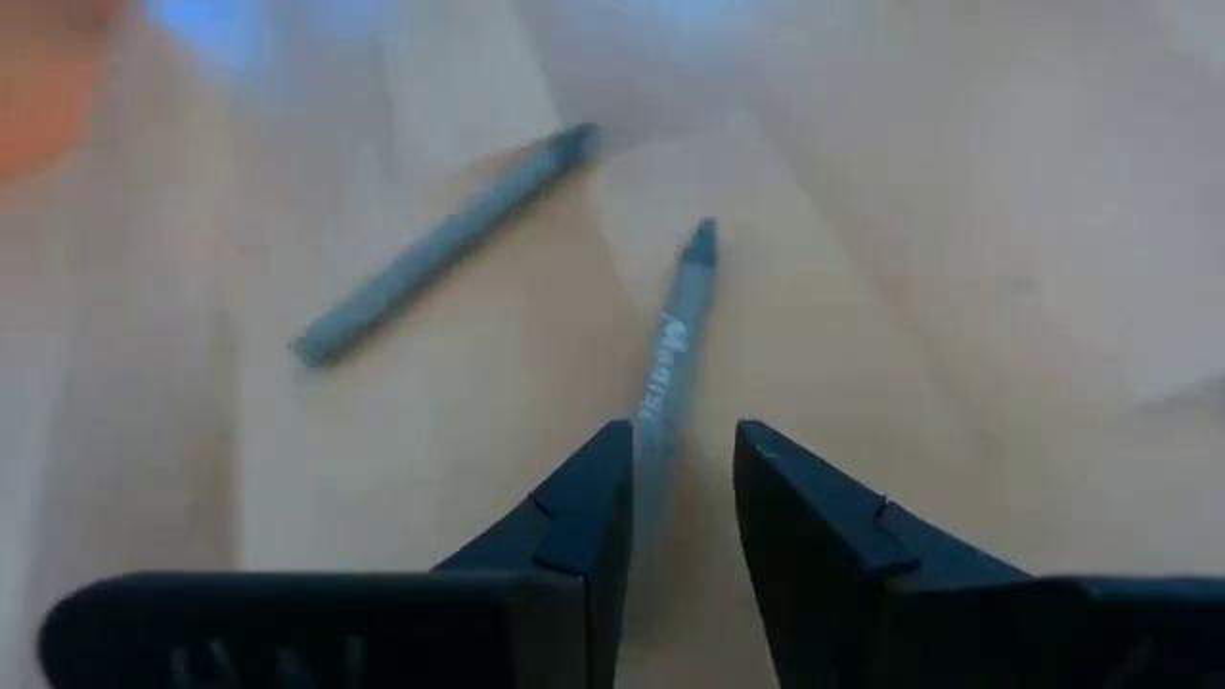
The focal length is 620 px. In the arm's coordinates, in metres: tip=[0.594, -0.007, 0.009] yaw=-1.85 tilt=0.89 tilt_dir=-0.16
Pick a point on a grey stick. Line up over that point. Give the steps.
Grey stick: pixel (651, 406)
Going straight down, the gripper lands at: (675, 459)
Offset right in the image ≈ -0.004 m
Offset up in the image ≈ 0.009 m
Image right, in the arm's axes = (cos(yaw), sin(yaw)) = (cos(-1.85), sin(-1.85)) = (-0.276, -0.961)
Image up, in the arm's axes = (-sin(yaw), cos(yaw)) = (0.961, -0.276)
Move = offset right × image right + offset up × image up = -0.004 × (-0.276, -0.961) + 0.009 × (0.961, -0.276) = (0.010, 0.001) m
Target = tip + move = (0.594, -0.007) + (0.010, 0.001) = (0.604, -0.006) m
Length of the move = √(0.010² + 0.001²) = 0.010 m
Lined up before moving (within 0.02 m)? 0.010 < 0.02, so yes
